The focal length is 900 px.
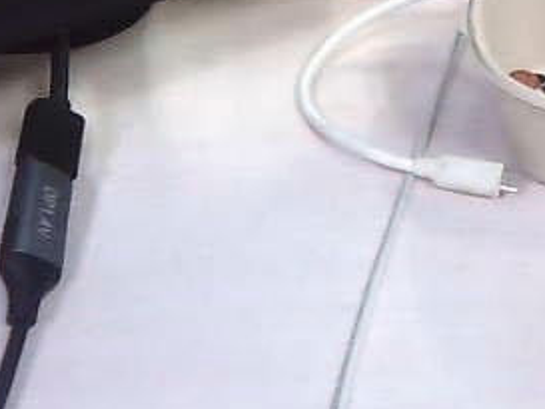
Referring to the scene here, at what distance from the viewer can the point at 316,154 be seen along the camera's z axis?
34.5cm

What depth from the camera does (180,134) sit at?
0.36 metres

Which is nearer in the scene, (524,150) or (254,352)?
(254,352)

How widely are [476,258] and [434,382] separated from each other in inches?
2.06

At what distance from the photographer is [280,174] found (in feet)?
1.10

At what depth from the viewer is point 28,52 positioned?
0.40 meters

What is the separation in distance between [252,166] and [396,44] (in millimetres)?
104

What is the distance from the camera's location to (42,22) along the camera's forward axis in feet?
1.05

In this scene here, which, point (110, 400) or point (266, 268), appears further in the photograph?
point (266, 268)

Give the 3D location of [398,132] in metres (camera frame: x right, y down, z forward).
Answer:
(0.049, -0.028, 0.353)

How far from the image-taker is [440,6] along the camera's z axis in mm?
426

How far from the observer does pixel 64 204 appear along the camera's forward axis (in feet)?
1.03

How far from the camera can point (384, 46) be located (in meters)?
0.40

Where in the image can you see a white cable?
(458,174)

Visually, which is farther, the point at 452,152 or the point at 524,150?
the point at 452,152

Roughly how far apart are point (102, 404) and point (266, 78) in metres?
0.17

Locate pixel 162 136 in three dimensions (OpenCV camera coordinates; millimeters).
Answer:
(-42, -26, 358)

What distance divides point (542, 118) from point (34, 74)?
0.21 meters
